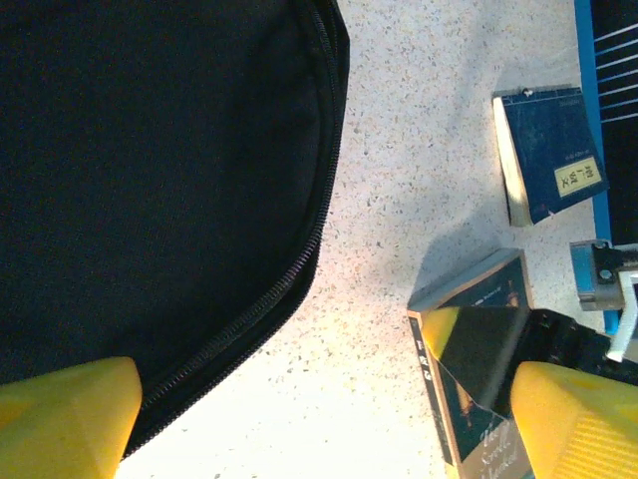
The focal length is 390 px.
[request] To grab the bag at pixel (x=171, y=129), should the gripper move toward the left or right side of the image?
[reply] left
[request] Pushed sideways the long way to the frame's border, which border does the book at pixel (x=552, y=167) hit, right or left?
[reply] left
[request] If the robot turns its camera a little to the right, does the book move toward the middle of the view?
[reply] yes
